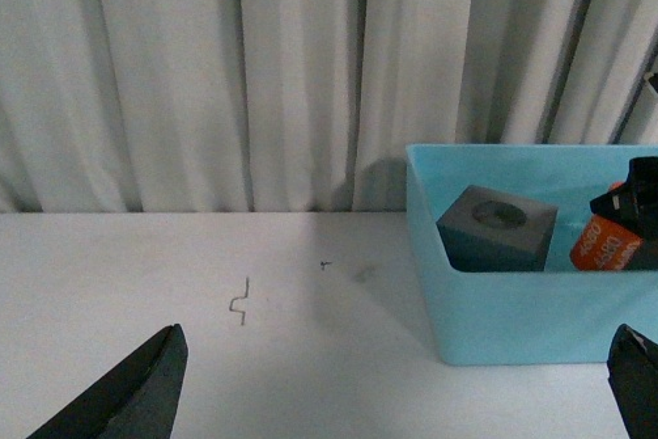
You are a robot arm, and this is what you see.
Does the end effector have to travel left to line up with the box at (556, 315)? No.
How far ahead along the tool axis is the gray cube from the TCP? 316 millimeters.
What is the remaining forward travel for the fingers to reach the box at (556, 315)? 234 millimeters.
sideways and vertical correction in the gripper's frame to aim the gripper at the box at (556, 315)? 159 millimeters to the right; 194 millimeters down.
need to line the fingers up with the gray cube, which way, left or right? Right.
